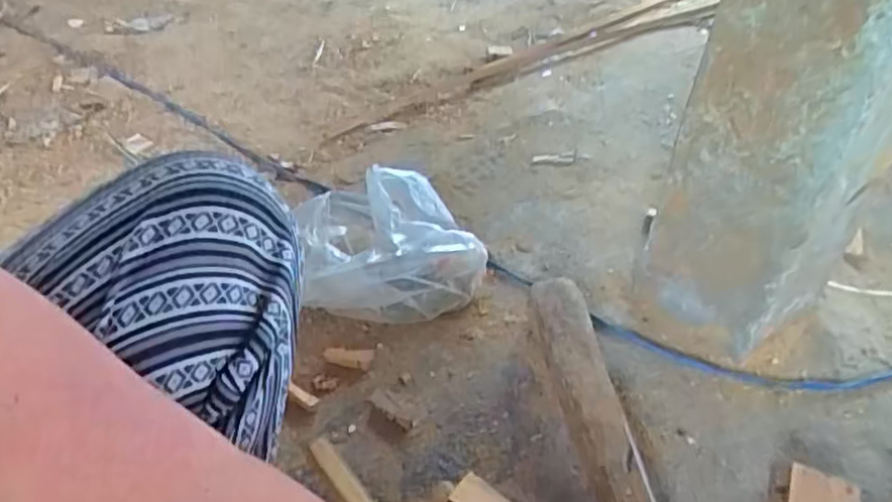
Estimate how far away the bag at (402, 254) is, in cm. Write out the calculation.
Edges: (302, 252), (488, 252)
Physical size ≈ 20.5 cm
Apparent size = 488 - 302 = 186 px
Focal length ≈ 670 px
Depth = focal length * physical size / apparent size = 670 * 20.5 / 186 = 73.8 cm
